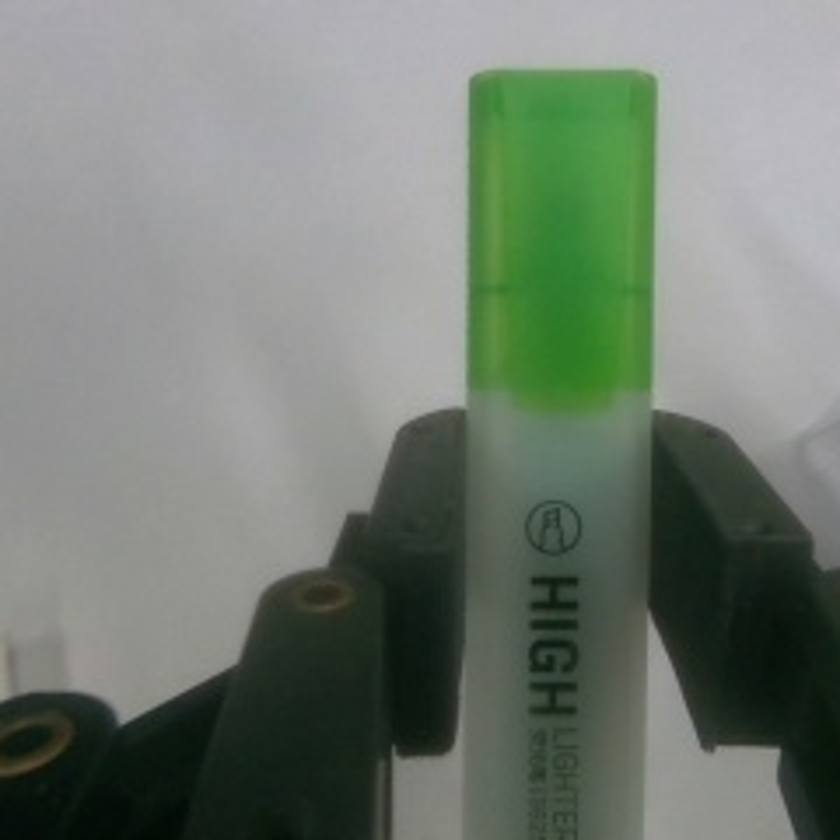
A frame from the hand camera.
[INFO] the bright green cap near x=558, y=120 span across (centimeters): 1.8
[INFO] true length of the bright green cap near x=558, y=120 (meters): 0.033
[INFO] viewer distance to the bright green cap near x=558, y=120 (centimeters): 7.4
